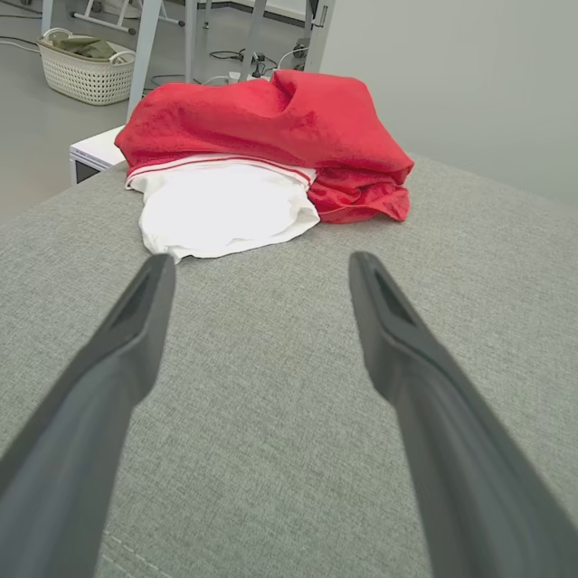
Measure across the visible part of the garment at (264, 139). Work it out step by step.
True size ≈ 24.2 cm
Edges: (130, 118), (412, 162)
Apparent size = √((412 − 130)² + (162 − 118)²) = 285 px
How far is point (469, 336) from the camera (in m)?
0.273
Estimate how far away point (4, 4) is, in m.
2.379
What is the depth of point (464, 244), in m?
0.350
